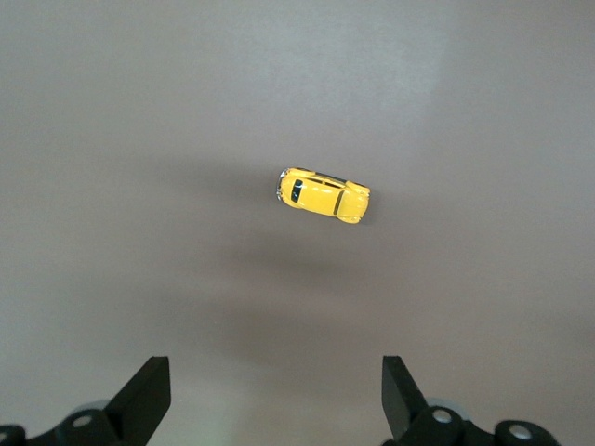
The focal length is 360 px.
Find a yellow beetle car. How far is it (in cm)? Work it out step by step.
Pixel: (307, 190)
Opposite edges: (278, 181), (366, 207)
Size in pixels = sqrt((366 - 278)^2 + (207 - 181)^2) = 92 px
True size: about 10.8 cm
Distance = focal length * true size / size in pixels = 360 * 10.8 / 92 = 42.3 cm
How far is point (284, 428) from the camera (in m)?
0.550
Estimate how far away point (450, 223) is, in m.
0.448
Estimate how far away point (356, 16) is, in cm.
38.7
